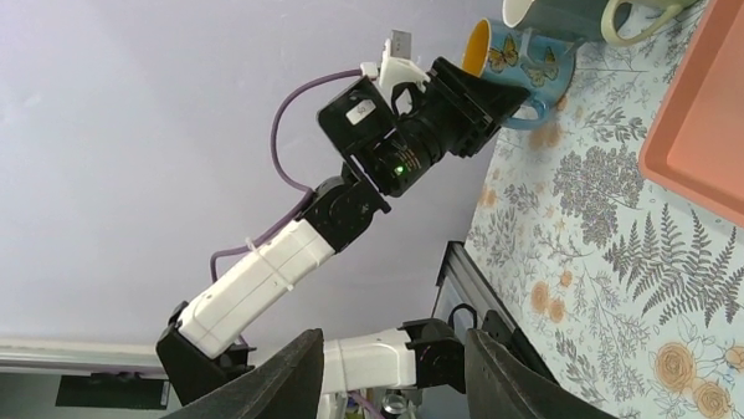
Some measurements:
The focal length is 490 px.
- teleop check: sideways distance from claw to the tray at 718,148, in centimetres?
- Should be 24.0cm right.
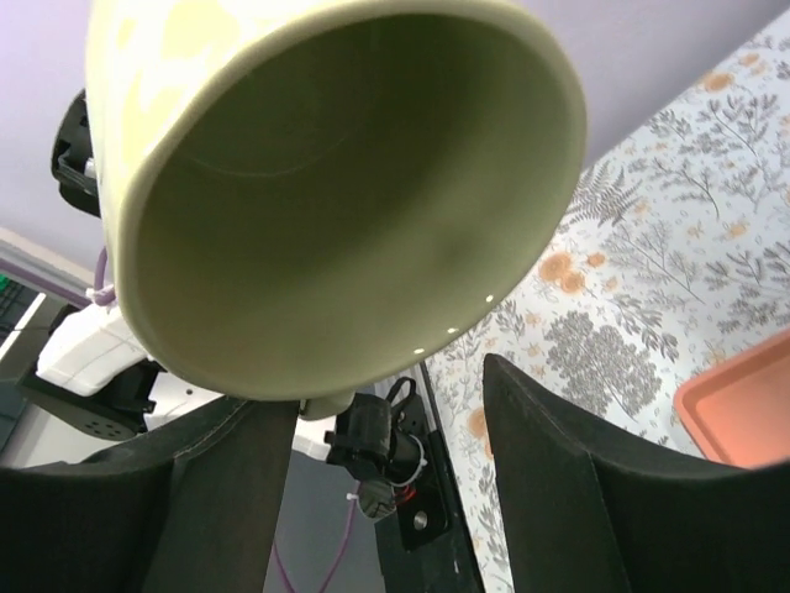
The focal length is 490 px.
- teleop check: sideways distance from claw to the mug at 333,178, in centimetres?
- Should be 1.8cm left.
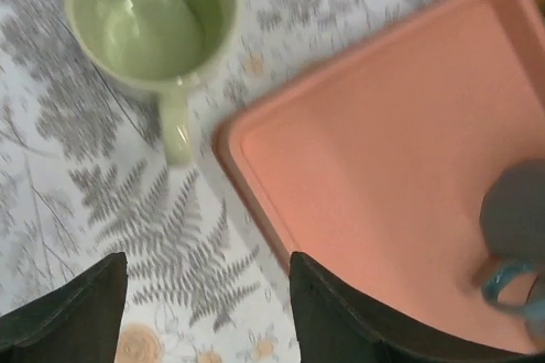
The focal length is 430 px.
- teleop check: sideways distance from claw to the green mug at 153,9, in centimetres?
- Should be 4.1cm left.
